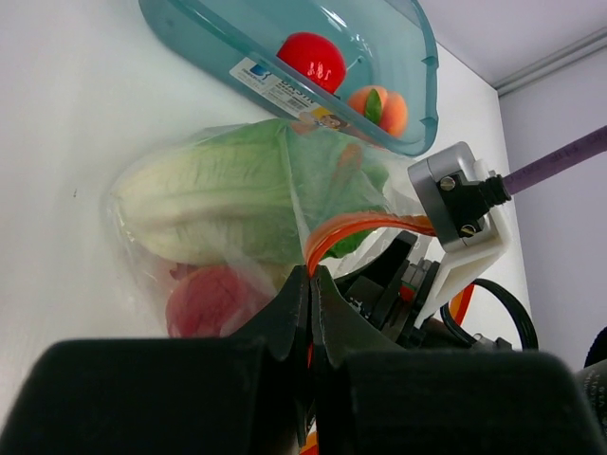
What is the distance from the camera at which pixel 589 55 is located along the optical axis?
71.7 centimetres

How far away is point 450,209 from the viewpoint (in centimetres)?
14.2

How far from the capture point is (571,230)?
0.690m

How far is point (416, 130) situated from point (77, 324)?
0.389 meters

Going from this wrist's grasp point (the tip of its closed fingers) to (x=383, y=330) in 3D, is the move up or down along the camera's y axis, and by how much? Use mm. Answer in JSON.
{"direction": "down", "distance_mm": 21}

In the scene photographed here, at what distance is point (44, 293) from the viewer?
9.44 inches

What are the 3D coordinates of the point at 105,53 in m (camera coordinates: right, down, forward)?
(-0.165, -0.142, 0.298)

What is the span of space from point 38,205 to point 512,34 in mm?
803

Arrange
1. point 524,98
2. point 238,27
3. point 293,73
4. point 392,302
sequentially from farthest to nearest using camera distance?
point 524,98 → point 238,27 → point 293,73 → point 392,302

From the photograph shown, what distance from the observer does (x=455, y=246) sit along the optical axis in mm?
147

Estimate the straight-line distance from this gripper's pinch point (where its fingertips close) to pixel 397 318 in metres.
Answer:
0.040

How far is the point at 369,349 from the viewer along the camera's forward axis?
0.074 m

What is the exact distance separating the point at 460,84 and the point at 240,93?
511 millimetres

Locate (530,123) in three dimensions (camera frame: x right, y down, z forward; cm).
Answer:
(47.5, -22.3, 78.4)

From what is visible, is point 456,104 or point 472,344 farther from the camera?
point 456,104

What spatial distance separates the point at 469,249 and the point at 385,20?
1.496 feet

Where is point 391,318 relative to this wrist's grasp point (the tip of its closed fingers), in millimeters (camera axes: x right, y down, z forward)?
(33, 17, 1)

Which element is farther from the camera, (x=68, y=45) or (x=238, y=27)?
(x=238, y=27)

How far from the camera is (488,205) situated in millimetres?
135

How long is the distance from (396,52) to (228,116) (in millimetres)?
281

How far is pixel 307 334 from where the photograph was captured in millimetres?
88

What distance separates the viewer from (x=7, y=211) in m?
0.237

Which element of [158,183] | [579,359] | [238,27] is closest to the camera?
[158,183]

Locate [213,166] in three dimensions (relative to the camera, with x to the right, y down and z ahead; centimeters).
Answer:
(-7.0, -4.6, 27.3)

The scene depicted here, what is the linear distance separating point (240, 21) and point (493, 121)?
1.936 feet

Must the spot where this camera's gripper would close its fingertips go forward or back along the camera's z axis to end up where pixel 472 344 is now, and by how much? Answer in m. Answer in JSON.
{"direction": "forward", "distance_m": 0.027}

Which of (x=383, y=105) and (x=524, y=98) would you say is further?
(x=524, y=98)
